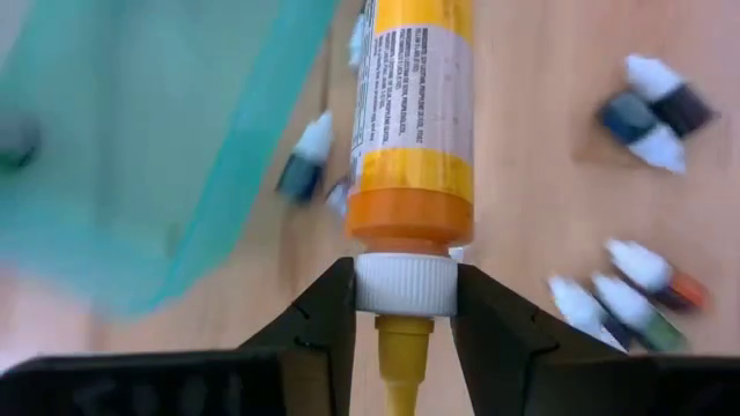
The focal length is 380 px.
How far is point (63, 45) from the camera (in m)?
0.213
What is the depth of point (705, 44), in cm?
19.3
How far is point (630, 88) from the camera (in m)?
0.194
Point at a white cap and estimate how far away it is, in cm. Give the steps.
Position in the image: (407, 282)
Edges: (404, 314), (406, 253)
Size in pixels = √((406 - 404)² + (314 - 253)²) = 61 px
Physical size ≈ 1.4 cm
Depth = focal length · physical size / size in pixels = 380 · 1.4 / 61 = 8.7 cm
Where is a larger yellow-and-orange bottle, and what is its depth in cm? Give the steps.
Position in the image: (409, 203)
Edges: (348, 208), (472, 208)
Size in pixels = 472 - 348 = 124 px
Physical size ≈ 3.2 cm
Depth = focal length · physical size / size in pixels = 380 · 3.2 / 124 = 9.8 cm
